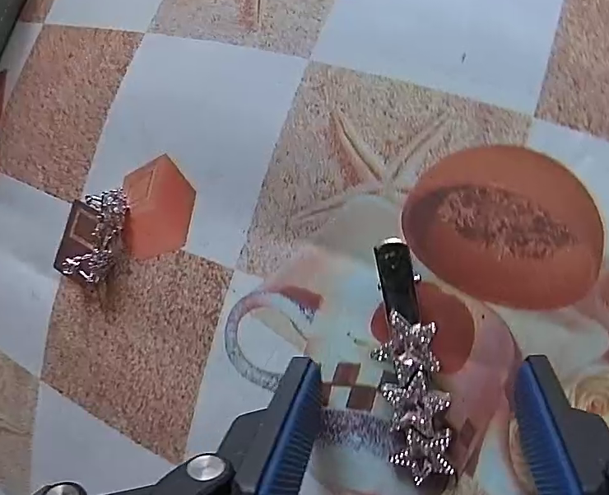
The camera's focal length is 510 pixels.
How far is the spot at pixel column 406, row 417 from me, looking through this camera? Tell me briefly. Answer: It's about 4.8 inches away.
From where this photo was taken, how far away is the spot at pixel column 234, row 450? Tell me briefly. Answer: It's 3.5 inches away.
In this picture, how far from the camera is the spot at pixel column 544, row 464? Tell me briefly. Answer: 3.2 inches, roughly.
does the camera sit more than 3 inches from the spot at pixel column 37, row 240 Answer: yes
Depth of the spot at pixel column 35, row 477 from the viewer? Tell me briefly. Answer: Around 6.4 inches.
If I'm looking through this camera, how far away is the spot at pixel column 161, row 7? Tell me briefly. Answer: It's roughly 6.4 inches from the lens.
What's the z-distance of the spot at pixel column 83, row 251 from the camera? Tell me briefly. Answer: 6.3 inches or so.
